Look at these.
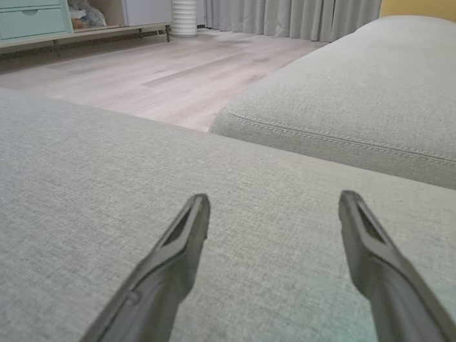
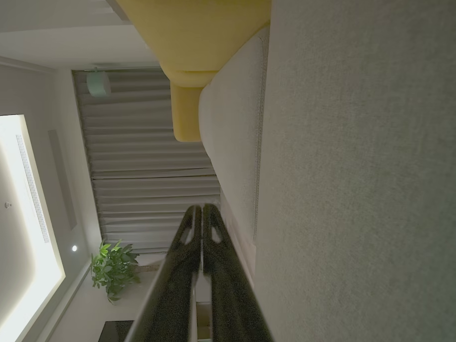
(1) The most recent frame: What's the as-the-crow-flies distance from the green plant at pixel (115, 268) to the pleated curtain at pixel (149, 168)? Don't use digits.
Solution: one hundred fifty-seven centimetres
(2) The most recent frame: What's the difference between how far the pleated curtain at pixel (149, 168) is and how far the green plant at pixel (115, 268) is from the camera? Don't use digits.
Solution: sixty-two centimetres
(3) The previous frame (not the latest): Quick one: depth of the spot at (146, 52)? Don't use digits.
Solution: two hundred fifty-four centimetres
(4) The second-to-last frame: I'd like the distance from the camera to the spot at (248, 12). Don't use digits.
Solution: three hundred fifty-six centimetres
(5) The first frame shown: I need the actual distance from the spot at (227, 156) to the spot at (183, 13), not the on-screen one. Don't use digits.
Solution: three hundred twenty-nine centimetres
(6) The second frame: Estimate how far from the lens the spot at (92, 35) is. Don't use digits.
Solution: one hundred seventy-seven centimetres
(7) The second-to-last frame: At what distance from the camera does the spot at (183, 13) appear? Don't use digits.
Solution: three hundred thirteen centimetres
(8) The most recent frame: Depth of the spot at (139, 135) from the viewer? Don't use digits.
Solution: three hundred sixty-six centimetres
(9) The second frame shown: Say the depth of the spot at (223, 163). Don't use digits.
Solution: ninety-three centimetres
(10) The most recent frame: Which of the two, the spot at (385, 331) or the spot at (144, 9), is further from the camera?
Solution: the spot at (144, 9)
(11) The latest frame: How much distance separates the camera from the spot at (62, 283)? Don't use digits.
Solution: three hundred eight centimetres
